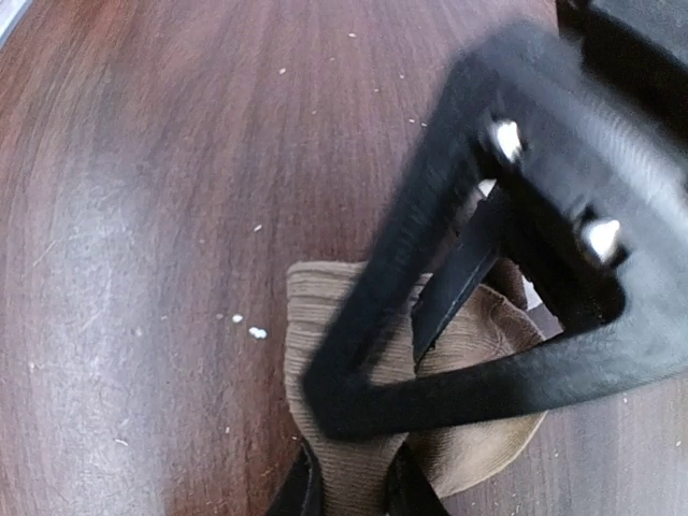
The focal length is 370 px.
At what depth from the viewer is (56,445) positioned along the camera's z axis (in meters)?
0.068

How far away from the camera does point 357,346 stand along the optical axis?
66 millimetres

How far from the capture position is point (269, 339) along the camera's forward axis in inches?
3.99

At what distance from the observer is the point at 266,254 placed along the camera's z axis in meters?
0.109

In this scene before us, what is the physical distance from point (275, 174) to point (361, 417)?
3.30 inches

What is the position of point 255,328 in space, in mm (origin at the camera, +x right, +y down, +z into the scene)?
(-27, 21, 101)

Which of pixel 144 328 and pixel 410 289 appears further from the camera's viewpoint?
pixel 144 328

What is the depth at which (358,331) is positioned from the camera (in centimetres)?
6.6

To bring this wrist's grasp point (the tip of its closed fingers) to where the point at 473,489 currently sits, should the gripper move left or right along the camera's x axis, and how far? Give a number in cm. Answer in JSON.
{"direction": "right", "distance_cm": 4.3}

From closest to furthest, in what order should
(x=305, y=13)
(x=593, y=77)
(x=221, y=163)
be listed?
1. (x=593, y=77)
2. (x=221, y=163)
3. (x=305, y=13)

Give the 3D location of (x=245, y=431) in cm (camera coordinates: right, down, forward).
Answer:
(-2.9, 4.9, 9.1)

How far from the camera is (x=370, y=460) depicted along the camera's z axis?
75mm

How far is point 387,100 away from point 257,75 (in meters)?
0.056

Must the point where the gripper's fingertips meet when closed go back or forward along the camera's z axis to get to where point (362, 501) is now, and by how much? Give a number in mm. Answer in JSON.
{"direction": "back", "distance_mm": 18}

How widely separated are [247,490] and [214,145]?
0.354 ft

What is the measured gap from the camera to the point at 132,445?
7.8cm

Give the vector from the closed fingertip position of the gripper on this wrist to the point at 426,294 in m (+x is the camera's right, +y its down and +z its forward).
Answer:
(0.018, -0.045, 0.001)

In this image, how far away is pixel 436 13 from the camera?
7.64 inches

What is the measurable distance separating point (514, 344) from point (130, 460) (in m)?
0.131

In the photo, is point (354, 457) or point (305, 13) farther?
point (305, 13)

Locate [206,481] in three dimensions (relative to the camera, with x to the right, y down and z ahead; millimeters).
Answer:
(-39, 62, 82)

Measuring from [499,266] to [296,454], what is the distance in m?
0.102

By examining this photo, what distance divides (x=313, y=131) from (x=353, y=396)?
0.097m

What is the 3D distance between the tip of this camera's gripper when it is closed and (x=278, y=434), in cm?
2.2

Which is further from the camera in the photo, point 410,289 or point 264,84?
point 264,84

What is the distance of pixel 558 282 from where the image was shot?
0.197ft

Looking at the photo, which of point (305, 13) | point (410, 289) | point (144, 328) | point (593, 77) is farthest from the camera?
point (305, 13)
